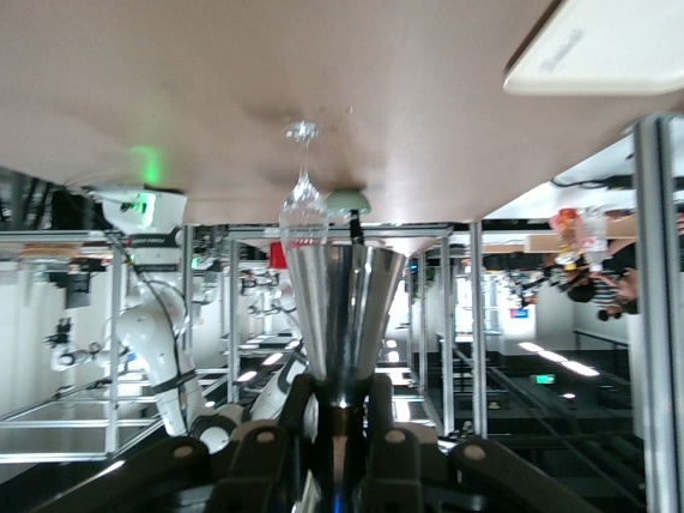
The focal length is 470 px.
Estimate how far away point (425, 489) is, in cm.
10.6
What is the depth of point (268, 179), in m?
1.082
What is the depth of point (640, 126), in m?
0.684
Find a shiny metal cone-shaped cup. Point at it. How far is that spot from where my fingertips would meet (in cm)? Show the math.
Where the fingertips would meet: pixel (341, 419), depth ≈ 16.4 cm
Shiny metal cone-shaped cup: pixel (344, 283), depth ≈ 13.7 cm
Ahead = object depth − fingertip depth = 13.7 − 16.4 = -2.7 cm
Right of the fingertips ≈ 0.3 cm
Down from the fingertips ≈ -5.1 cm
Total distance = √(ahead² + right² + down²) = √((-2.7)² + 0.3² + (-5.1)²) = 5.8 cm
